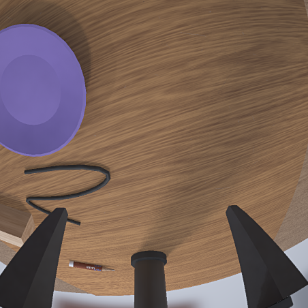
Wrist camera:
Of pixel (133, 179) and the plate seen at (29, 90), which one is farther from the camera? -> pixel (133, 179)
Of the block seen at (3, 221) and the marker seen at (88, 266), which one is farther from the camera? -> marker
Of pixel (88, 170) and pixel (12, 86), which one is farther from the camera? -> pixel (88, 170)
Of pixel (137, 139) and pixel (198, 228), which one is farther from the camera? -> pixel (198, 228)
